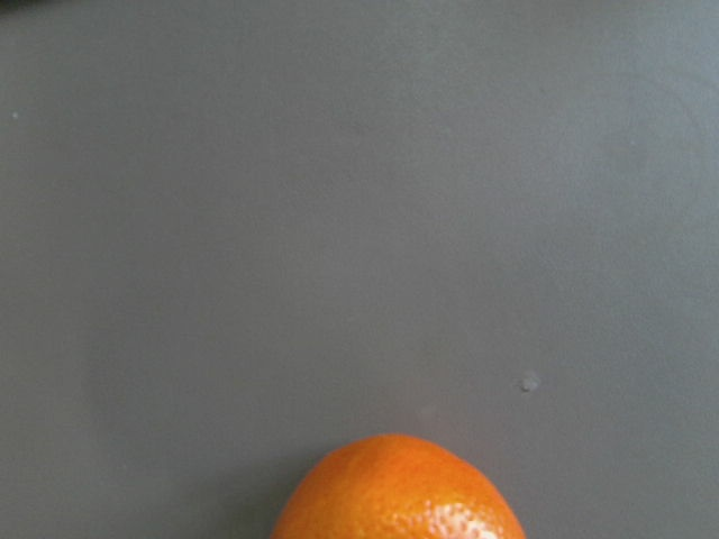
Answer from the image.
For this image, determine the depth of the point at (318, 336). approx. 7.1 inches
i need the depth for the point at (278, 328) approx. 7.1 inches
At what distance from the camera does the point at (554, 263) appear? approx. 7.1 inches
